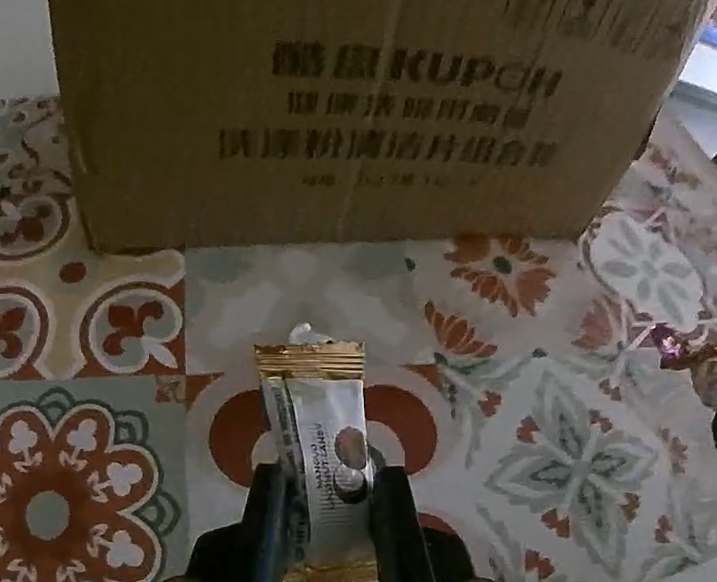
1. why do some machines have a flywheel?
a flywheel stores spinning energy so the machine runs more smoothly.
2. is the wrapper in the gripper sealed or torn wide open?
it looks sealed, with its crimped gold end still closed.
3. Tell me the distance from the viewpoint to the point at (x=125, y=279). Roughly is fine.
Approx. 21 cm.
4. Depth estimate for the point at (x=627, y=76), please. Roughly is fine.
Approx. 20 cm.
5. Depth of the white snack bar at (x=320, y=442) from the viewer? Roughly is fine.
Approx. 12 cm.
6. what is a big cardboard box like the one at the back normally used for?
packing, shipping or storing goods
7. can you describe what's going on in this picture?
a dark two-fingered gripper is holding a small white and gold wrapped snack or candy over a colorful patterned surface. a large brown cardboard box with printed chinese text stands behind it. something shiny and pinkish is partly visible near the right edge.
